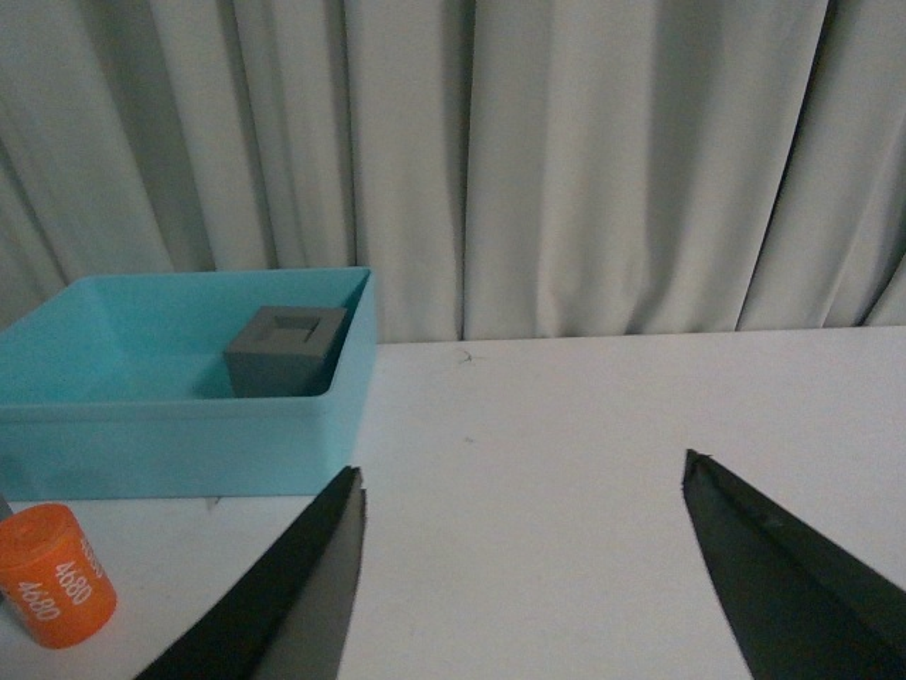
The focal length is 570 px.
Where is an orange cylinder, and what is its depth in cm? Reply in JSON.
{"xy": [53, 573], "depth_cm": 32.0}
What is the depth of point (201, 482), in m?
0.443
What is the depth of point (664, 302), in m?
0.641
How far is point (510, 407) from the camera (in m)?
0.553
